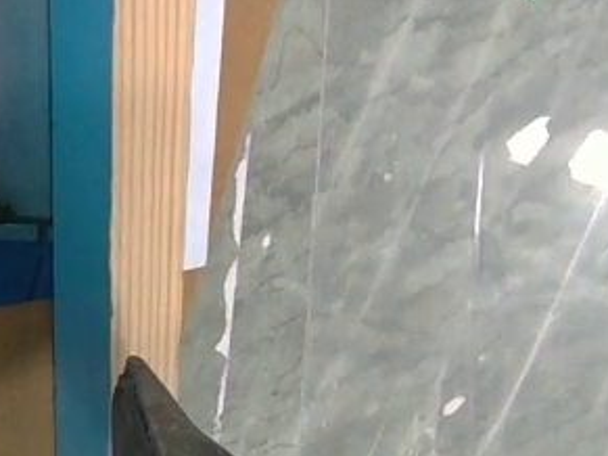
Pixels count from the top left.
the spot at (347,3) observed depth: 19.7 centimeters
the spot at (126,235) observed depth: 16.6 centimeters
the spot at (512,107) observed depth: 24.5 centimeters
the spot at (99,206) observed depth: 15.7 centimeters
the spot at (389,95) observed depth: 21.3 centimeters
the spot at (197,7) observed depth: 16.3 centimeters
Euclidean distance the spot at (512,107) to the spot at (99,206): 12.6 centimeters
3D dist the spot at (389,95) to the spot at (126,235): 7.6 centimeters
